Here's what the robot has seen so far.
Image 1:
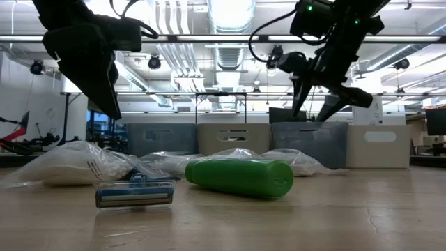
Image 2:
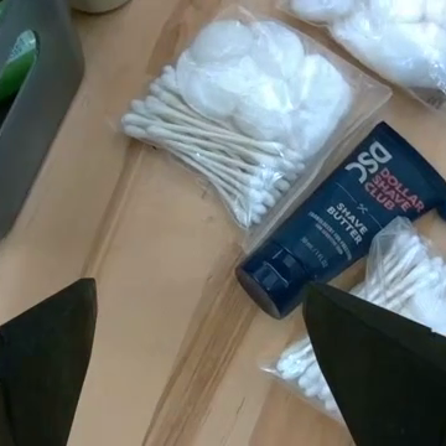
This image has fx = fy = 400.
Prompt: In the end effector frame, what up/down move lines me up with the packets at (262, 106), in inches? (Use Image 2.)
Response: up 1.8

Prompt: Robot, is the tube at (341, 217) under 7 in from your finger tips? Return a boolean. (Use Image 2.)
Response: True

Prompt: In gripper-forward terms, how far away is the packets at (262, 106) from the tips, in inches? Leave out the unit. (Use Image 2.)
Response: 3.4

